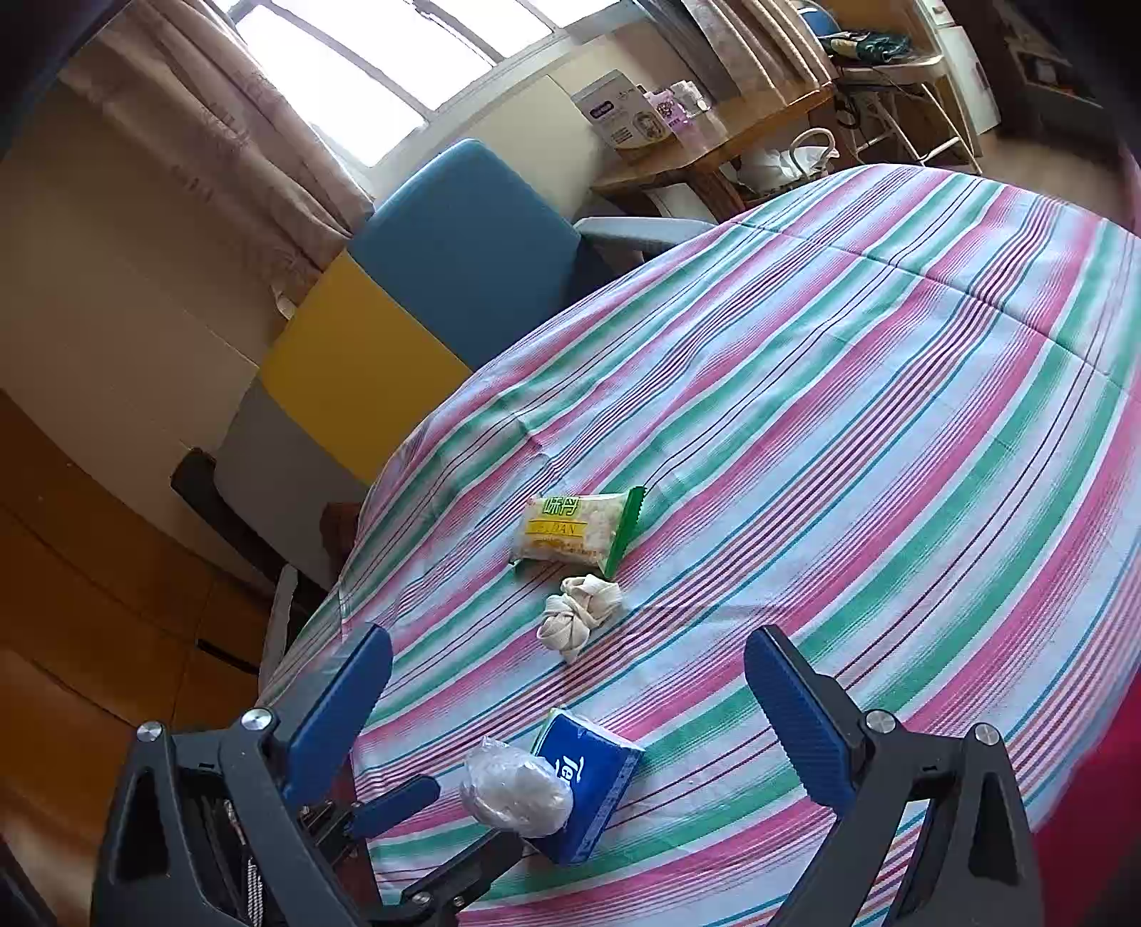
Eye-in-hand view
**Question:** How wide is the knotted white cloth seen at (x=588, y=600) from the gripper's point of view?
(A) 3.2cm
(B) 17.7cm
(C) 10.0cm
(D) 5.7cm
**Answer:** A

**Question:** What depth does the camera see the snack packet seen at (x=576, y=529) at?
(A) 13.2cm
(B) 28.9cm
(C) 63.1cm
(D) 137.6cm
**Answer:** B

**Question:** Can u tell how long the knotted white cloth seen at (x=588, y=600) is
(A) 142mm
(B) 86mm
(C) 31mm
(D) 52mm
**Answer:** D

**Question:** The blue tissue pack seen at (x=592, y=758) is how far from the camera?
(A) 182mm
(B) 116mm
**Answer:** A

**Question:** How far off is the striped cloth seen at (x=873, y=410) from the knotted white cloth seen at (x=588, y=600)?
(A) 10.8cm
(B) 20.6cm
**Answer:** B

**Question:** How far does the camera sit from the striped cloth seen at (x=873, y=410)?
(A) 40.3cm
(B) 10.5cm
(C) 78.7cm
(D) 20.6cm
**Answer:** D

